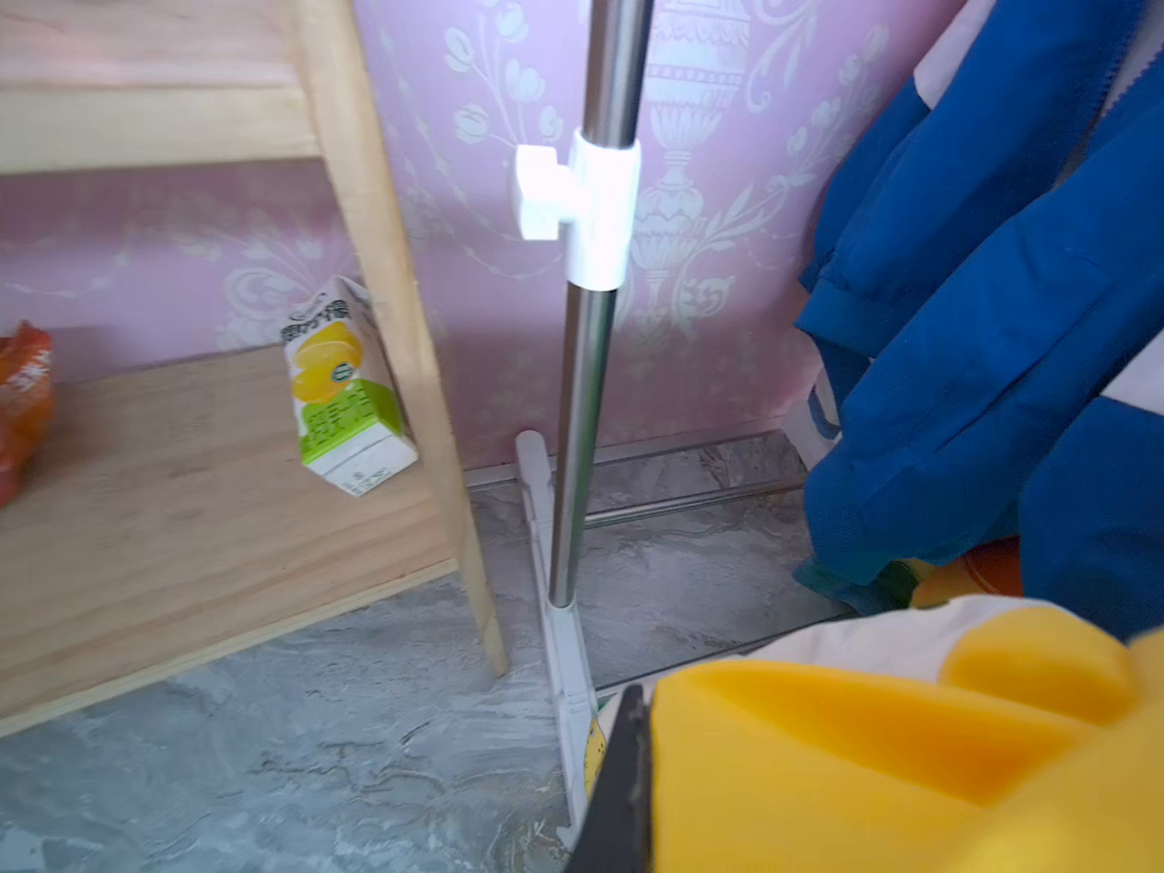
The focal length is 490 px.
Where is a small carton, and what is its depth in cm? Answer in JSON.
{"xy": [358, 447], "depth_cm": 26.1}
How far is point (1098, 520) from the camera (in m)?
0.188
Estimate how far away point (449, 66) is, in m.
0.307
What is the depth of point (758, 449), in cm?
66.7
